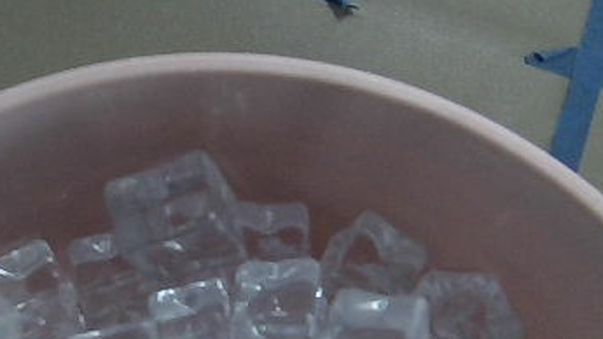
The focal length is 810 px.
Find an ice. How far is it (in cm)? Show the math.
Position in the image: (367, 257)
Edges: (324, 251), (425, 254)
Span in the image = √((425 − 324)² + (254 − 251)²) = 101 px
Actual span ≈ 2.3 cm
Depth = focal length × actual span ÷ span in the image = 810 × 2.3 ÷ 101 = 18.4 cm
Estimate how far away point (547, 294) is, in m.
0.166
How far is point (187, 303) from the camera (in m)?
0.179
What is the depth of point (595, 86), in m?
0.248
